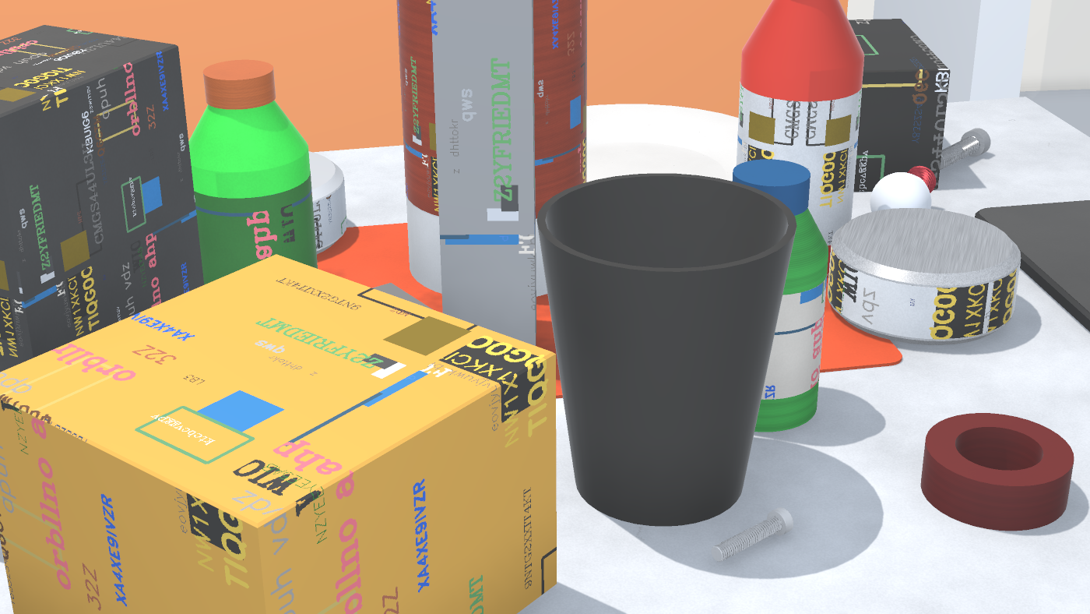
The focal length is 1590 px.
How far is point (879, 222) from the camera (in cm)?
74.9
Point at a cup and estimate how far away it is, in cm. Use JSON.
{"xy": [663, 336], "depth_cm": 53.9}
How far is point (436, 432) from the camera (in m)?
0.473
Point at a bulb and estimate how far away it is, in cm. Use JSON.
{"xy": [904, 190], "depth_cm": 81.4}
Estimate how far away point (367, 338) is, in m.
0.521
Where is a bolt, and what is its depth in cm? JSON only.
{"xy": [966, 147], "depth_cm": 91.9}
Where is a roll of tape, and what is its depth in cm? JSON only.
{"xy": [994, 488], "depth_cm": 57.3}
